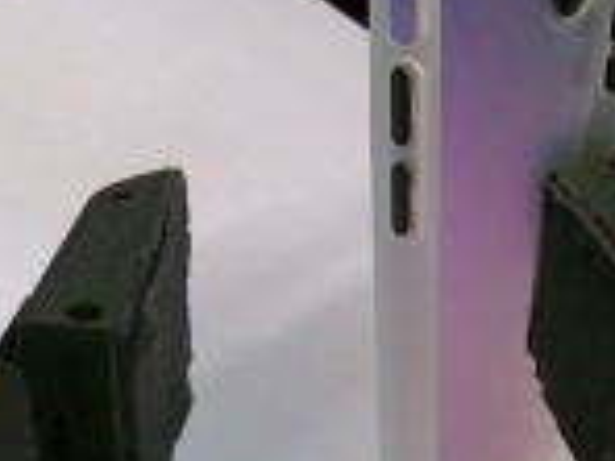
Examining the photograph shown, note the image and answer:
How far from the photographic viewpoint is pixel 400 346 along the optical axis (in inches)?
5.19

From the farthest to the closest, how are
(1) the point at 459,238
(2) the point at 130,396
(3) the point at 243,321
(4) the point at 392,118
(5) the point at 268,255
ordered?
1. (5) the point at 268,255
2. (3) the point at 243,321
3. (1) the point at 459,238
4. (4) the point at 392,118
5. (2) the point at 130,396

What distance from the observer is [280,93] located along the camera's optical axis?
48.8cm

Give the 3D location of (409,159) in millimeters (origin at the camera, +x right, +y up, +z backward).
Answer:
(14, 10, -123)

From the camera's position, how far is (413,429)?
138mm

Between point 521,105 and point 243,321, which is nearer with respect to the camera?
point 521,105

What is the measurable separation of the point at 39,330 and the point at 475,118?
0.087 m

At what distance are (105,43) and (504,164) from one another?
342 mm

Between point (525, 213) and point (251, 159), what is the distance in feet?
0.891

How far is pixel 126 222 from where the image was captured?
0.097 metres

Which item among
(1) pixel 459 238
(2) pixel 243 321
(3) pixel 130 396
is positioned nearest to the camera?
(3) pixel 130 396

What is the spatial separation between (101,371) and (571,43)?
0.386 feet

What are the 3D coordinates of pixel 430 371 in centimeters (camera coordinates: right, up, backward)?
(1.8, -2.1, -13.2)

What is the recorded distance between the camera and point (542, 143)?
16.6cm

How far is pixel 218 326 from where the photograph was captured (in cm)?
33.5

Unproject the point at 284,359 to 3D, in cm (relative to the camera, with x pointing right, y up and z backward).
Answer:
(-0.9, -4.8, -33.5)

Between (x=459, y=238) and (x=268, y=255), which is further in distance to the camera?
(x=268, y=255)

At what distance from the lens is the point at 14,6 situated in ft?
1.479

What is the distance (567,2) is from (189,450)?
0.615 ft

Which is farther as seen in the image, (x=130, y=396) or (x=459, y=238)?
(x=459, y=238)

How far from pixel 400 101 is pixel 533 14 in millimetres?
44

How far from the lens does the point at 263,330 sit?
342mm

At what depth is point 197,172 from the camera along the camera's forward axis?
1.323 feet
